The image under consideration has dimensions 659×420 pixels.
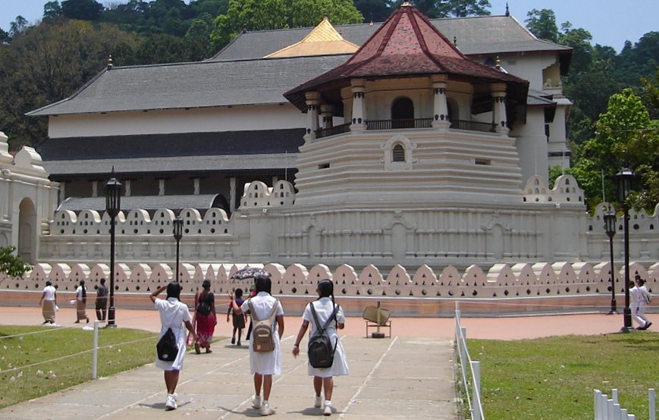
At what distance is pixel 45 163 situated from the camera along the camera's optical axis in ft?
172

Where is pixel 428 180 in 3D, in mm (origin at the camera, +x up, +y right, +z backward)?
(1194, 3928, -35312)

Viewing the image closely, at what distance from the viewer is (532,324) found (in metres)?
26.3

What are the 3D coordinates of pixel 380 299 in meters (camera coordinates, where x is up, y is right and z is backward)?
(-2.87, 1.64, -28.56)

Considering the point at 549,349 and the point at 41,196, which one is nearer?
the point at 549,349

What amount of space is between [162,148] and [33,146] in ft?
105

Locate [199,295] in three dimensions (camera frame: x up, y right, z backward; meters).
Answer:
(-1.78, -2.73, -18.53)

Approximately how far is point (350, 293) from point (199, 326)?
11.7 meters

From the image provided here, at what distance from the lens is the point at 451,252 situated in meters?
34.3

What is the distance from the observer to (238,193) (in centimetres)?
4997

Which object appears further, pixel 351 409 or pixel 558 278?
pixel 558 278

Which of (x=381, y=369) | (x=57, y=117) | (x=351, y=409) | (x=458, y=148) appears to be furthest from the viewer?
(x=57, y=117)

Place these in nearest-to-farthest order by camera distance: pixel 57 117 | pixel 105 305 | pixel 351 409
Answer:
pixel 351 409, pixel 105 305, pixel 57 117

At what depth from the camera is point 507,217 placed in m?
35.2

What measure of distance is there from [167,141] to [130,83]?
769 cm

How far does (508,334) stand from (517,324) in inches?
125

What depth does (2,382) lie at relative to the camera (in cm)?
1396

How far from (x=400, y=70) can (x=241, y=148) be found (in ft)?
55.5

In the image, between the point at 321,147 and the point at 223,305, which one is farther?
the point at 321,147

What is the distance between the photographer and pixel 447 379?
47.5ft

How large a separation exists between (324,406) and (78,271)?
78.3 feet

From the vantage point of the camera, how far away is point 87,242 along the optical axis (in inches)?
1587

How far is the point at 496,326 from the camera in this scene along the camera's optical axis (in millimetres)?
25531
